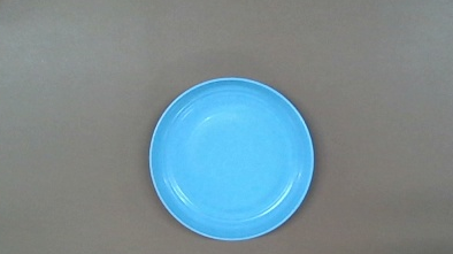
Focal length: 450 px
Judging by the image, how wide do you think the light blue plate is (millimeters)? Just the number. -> 200
